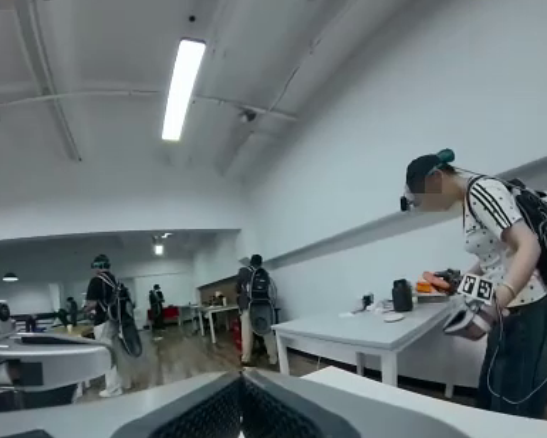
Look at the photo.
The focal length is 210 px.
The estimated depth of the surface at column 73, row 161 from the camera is 2.56 meters.
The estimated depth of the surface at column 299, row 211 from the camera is 2.73 meters.
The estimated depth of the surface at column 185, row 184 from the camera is 3.43 meters.
